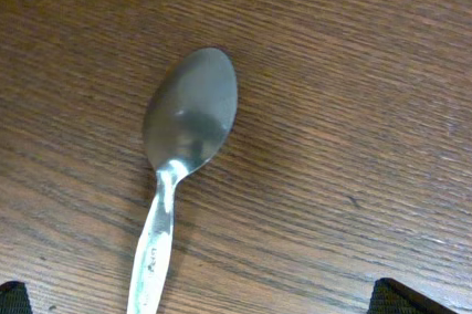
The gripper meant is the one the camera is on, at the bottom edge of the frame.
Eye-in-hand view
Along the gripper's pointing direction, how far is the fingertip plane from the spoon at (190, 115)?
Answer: 1.5 inches.
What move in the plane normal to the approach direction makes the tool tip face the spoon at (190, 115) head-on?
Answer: 0.1 inches left and 1.5 inches up.
